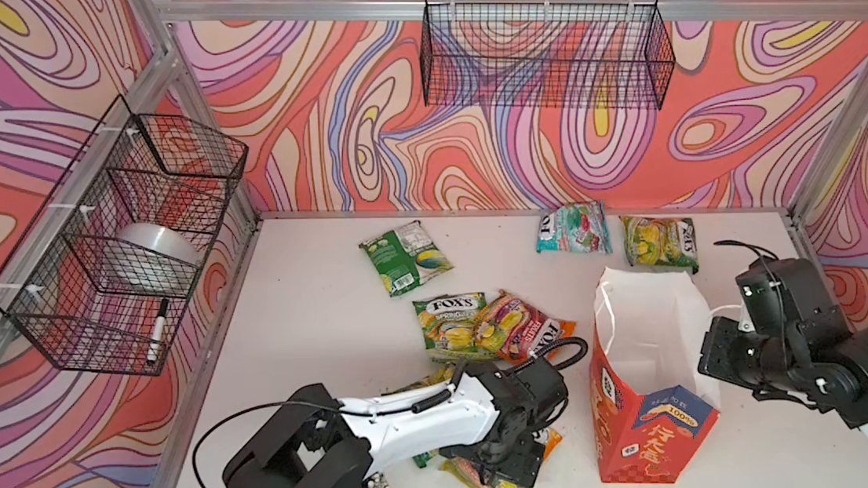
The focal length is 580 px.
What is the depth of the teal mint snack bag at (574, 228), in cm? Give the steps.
Endpoints: (537, 228), (610, 228)
Actual size ≈ 15.4 cm
Apparent size = 610 - 537 = 73 px
Distance = focal length × actual size / apparent size = 580 × 15.4 / 73 = 122.4 cm
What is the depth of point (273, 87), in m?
1.046
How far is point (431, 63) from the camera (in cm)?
94.6
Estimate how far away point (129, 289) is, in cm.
75.8
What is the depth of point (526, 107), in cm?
110.4
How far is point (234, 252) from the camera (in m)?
1.221
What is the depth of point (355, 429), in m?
0.481
